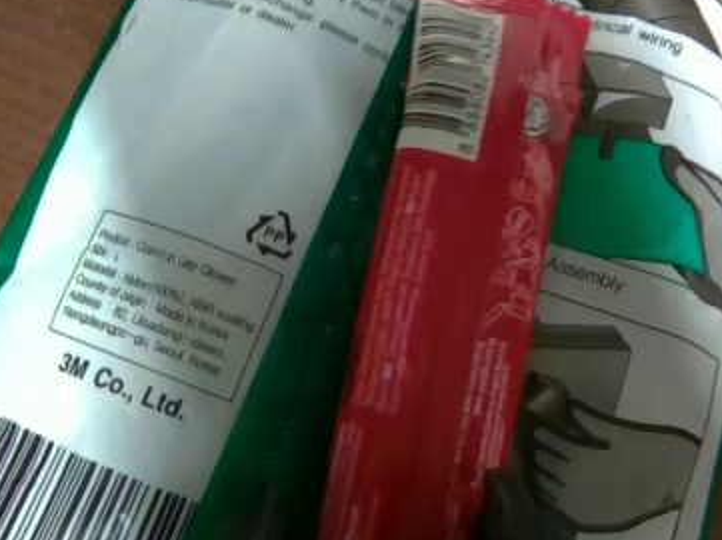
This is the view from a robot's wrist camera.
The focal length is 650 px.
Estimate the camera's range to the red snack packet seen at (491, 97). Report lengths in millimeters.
110 millimeters
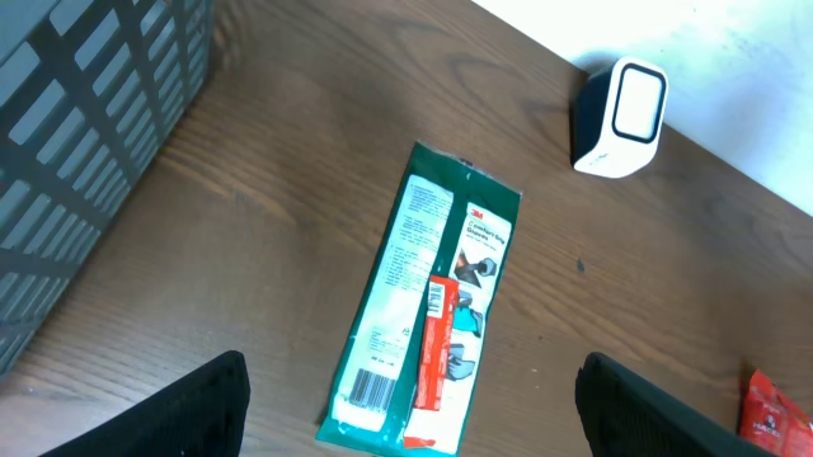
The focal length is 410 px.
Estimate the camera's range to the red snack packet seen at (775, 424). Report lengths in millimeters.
531 millimeters
